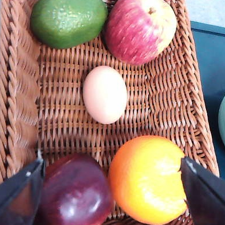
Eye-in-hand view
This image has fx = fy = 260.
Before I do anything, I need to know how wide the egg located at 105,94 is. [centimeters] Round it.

4 centimeters

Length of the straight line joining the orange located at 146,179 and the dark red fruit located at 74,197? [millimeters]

64 millimeters

